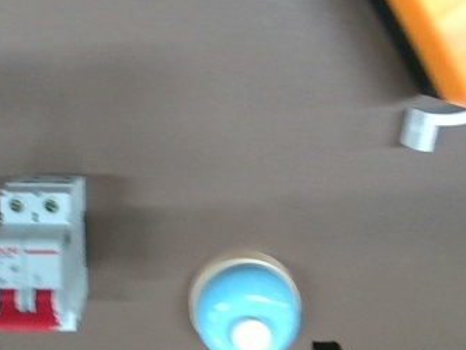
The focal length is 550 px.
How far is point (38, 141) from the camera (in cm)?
31.1
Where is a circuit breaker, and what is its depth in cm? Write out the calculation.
Pixel: (37, 273)
Edge pixels: (35, 177), (35, 331)
Apparent span = 331 - 177 = 154 px
Actual span ≈ 7.9 cm
Depth = focal length * actual span / apparent span = 550 * 7.9 / 154 = 28.2 cm
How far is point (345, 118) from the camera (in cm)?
30.8
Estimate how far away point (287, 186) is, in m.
0.317
